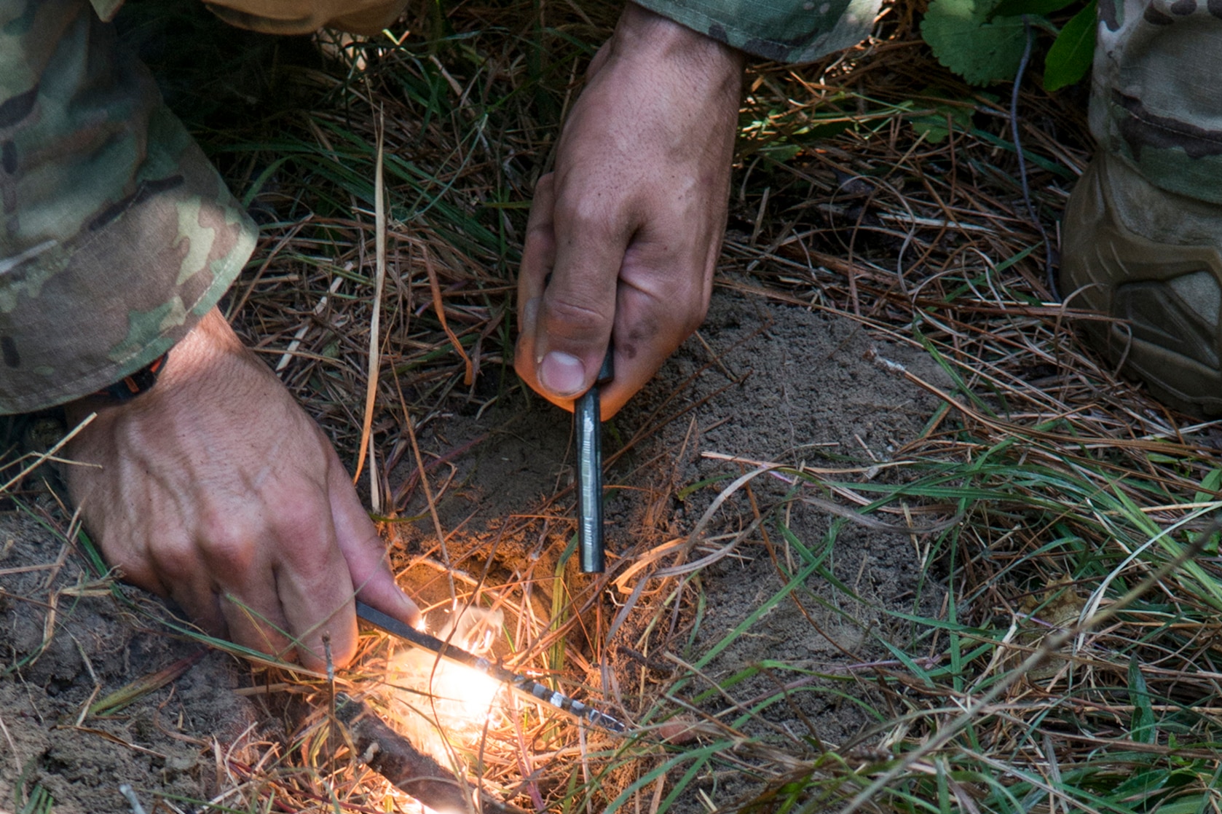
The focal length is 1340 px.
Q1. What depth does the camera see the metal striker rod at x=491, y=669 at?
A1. 51.9 cm

